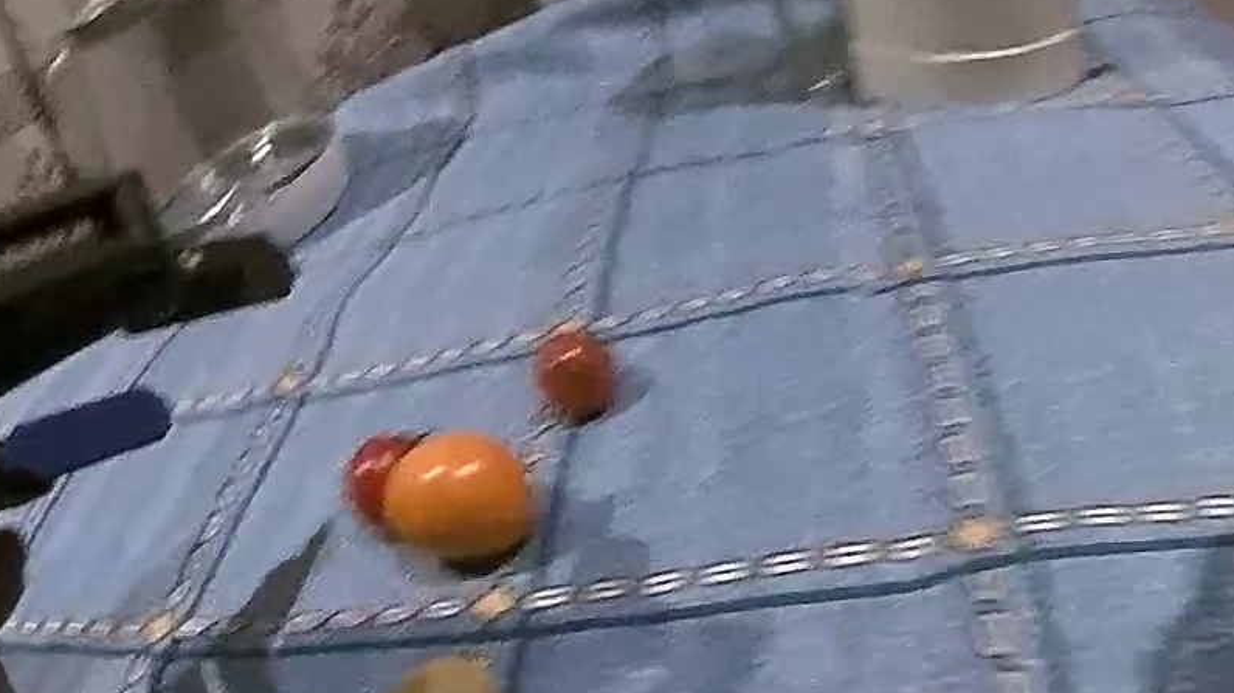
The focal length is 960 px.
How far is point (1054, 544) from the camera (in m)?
0.212
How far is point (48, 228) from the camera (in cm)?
14.3
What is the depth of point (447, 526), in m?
0.254
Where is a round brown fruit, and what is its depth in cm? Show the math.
Position in the image: (575, 368)
Opposite edges: (564, 328), (587, 421)
Apparent span = √((587 - 564)² + (421 - 328)²) = 96 px
True span ≈ 3.1 cm
Depth = focal length × true span / apparent span = 960 × 3.1 / 96 = 31.0 cm
